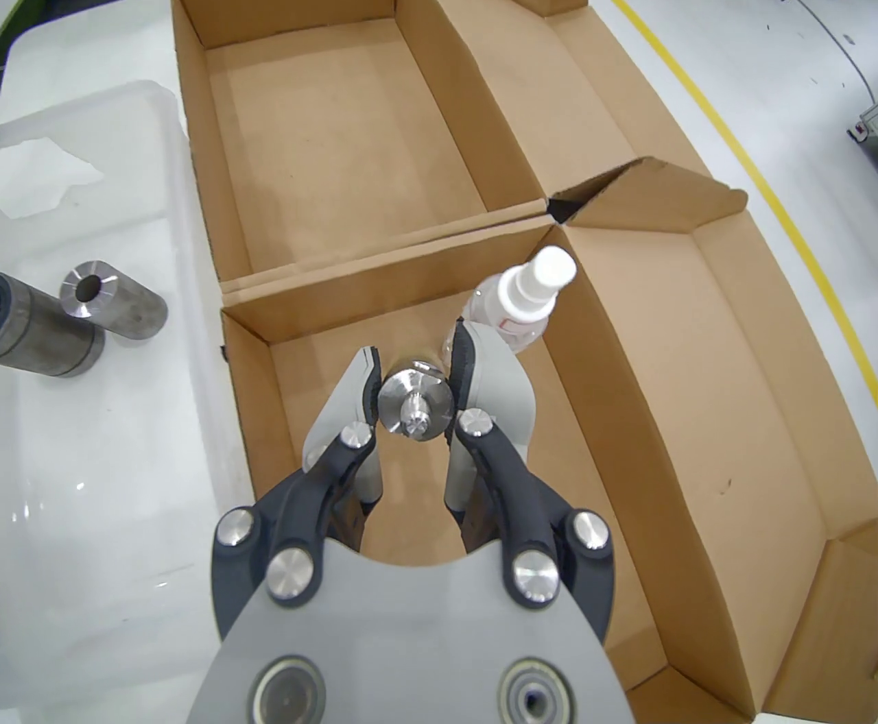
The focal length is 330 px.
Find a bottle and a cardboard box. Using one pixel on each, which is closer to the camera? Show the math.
Bottle: at (516, 300), depth ≈ 13.5 cm
Cardboard box: at (699, 421), depth ≈ 20.2 cm
Compare the depths: 13.5 < 20.2
Closer: bottle
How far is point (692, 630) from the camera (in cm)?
18.4
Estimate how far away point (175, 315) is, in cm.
24.4
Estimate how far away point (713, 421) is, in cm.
20.9
